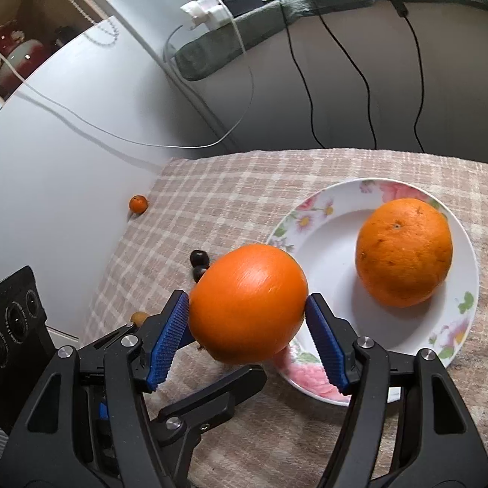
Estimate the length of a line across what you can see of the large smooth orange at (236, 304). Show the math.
True span: about 5.9 cm
Endpoints: (189, 304), (305, 304)
Span in pixels = 305 - 189 = 116 px
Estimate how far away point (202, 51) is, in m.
0.34
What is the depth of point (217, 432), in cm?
15.4
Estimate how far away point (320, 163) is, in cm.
26.3
